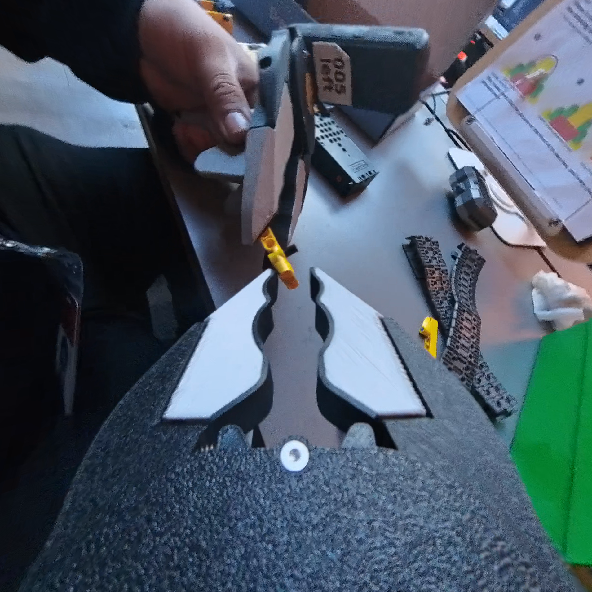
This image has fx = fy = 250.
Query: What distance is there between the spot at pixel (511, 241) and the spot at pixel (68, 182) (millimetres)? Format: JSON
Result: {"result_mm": 633}
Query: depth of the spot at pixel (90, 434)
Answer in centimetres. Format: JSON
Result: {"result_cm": 19.4}
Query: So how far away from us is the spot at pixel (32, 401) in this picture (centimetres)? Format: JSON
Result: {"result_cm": 18.0}
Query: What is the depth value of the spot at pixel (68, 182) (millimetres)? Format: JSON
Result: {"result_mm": 279}
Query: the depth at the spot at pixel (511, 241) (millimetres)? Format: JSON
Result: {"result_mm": 419}
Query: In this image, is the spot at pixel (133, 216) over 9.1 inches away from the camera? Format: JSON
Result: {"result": true}
